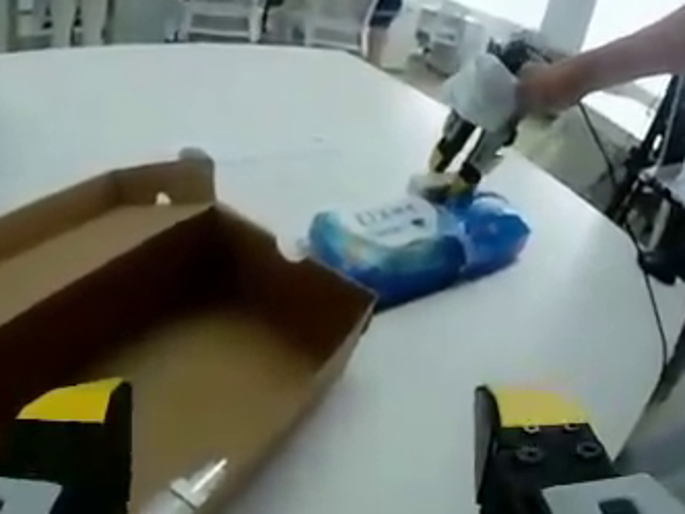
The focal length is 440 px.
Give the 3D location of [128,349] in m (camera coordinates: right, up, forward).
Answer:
(-0.165, -0.077, 0.309)

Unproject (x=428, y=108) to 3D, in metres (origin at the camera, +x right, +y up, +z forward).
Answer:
(0.212, 0.351, 0.997)

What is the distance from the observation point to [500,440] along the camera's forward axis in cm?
8.9

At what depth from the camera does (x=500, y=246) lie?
0.511 m

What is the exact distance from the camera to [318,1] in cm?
259.2

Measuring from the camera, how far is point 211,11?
8.076 ft

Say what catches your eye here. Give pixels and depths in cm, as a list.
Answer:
- open brown cardboard shoe box (110,327): 29.0 cm
- white round table (296,139): 67.6 cm
- small white tube (178,506): 21.1 cm

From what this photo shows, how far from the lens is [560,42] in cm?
420.0

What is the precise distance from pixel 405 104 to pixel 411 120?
0.112 meters

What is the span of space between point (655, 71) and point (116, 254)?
53.3 cm

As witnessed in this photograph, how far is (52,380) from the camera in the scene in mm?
252

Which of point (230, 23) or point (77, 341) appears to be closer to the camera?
point (77, 341)

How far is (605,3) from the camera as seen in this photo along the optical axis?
3675mm

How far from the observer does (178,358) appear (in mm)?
319

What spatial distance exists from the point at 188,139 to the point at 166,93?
0.190 m

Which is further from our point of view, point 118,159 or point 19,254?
point 118,159

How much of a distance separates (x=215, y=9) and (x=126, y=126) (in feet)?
7.956

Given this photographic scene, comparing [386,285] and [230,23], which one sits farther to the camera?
[230,23]
